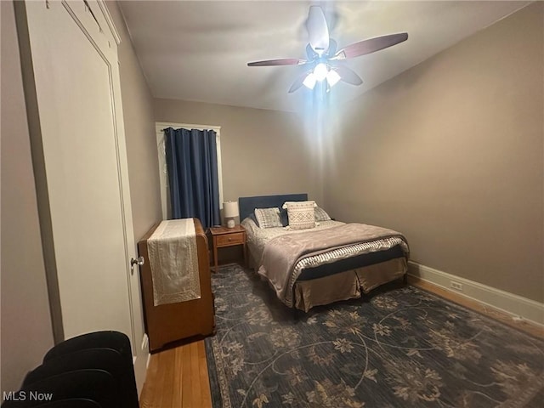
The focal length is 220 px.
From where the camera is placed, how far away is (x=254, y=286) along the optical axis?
273cm

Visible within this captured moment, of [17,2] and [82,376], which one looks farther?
[17,2]

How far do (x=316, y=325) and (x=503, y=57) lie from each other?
287 centimetres

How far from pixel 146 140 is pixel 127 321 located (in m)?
1.82

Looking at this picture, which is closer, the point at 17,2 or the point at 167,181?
the point at 17,2

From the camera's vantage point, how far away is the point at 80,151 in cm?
84

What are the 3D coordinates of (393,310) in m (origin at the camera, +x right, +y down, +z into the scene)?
(1.17, 1.03, 2.10)

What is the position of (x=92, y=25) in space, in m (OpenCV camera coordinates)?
(-0.84, -0.83, 1.01)

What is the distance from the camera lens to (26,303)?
1.80ft

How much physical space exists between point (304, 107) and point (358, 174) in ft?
5.01

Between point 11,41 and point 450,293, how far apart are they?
136 inches

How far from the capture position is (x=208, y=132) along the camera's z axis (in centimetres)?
338

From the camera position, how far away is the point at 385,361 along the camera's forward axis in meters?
1.52

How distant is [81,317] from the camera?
2.47 ft

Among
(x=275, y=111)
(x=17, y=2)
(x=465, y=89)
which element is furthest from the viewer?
(x=275, y=111)

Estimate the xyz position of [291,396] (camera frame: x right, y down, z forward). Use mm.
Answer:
(119, 1151, 1300)

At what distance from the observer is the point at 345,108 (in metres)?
3.67

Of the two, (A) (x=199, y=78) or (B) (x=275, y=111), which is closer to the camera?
(A) (x=199, y=78)

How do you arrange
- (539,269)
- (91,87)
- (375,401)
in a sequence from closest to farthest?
(91,87) < (375,401) < (539,269)

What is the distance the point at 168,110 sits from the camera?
3246 mm

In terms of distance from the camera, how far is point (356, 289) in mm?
2275

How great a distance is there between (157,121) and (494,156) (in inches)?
157

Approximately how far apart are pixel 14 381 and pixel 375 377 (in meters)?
1.71
